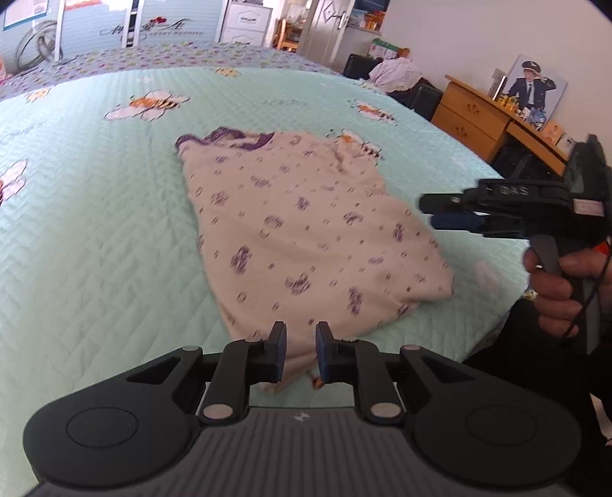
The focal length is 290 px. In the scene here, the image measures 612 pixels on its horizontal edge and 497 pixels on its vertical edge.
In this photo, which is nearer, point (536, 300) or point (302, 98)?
point (536, 300)

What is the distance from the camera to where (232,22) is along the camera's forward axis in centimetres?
168.1

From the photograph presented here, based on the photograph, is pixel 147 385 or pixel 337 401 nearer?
pixel 147 385

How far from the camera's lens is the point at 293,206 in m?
0.256

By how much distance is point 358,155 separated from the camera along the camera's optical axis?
0.370 metres

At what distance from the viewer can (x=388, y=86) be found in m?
1.652

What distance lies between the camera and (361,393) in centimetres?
6.7

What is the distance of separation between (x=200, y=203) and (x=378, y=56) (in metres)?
2.417

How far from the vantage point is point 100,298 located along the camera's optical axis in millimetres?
163

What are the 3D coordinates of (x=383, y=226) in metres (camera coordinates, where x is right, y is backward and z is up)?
(0.079, -0.268, 0.033)

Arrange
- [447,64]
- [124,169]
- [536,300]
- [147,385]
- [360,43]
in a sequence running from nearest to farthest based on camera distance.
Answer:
[147,385] < [536,300] < [124,169] < [447,64] < [360,43]

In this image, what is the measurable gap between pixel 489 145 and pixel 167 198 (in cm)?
147.6

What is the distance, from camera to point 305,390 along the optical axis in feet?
0.535

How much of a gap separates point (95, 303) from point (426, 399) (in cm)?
20.2

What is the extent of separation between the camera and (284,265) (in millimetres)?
208

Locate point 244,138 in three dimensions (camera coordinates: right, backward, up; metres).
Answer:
(-0.073, -0.337, 0.154)

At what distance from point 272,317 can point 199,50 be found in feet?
4.290

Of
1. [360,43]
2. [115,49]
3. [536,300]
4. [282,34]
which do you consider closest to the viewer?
[536,300]

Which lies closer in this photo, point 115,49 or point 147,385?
point 147,385

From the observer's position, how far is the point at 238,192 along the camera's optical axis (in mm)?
249

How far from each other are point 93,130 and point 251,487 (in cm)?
48.1

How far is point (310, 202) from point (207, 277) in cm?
12.3

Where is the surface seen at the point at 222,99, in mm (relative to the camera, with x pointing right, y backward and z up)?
(-160, -492, 322)
